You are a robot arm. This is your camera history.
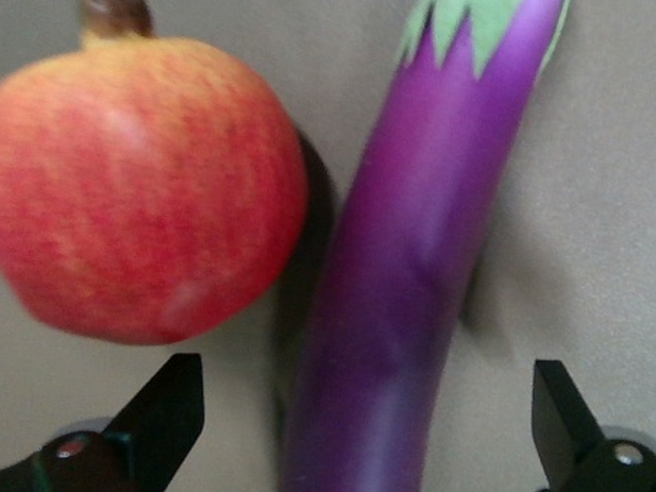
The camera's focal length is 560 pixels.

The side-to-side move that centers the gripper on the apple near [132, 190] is 1.7 inches left.
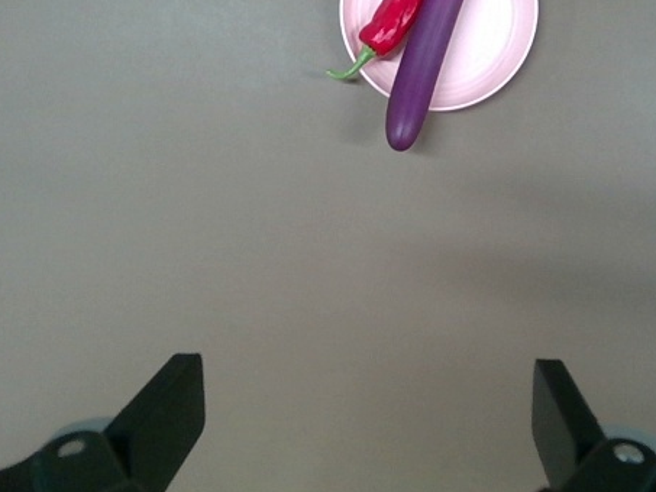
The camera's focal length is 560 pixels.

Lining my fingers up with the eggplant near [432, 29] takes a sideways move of 1.4 inches right.
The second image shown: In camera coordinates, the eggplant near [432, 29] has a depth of 20.9 inches.
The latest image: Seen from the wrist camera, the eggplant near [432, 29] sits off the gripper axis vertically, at 6.8 inches up.
